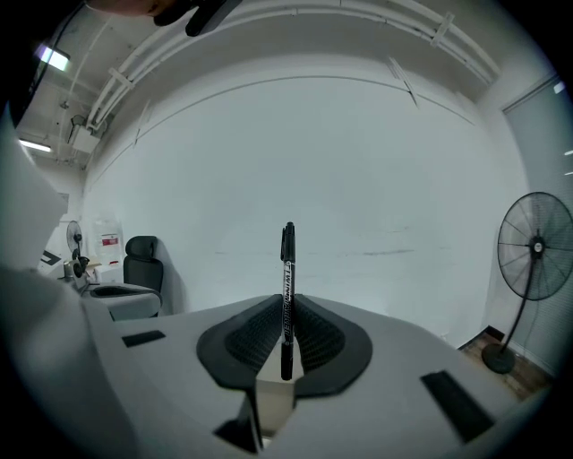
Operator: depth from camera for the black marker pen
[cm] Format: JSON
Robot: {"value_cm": 11.9}
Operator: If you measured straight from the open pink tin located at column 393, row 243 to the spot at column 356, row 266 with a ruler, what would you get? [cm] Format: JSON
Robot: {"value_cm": null}
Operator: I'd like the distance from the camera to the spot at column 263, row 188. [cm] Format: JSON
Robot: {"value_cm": 65.4}
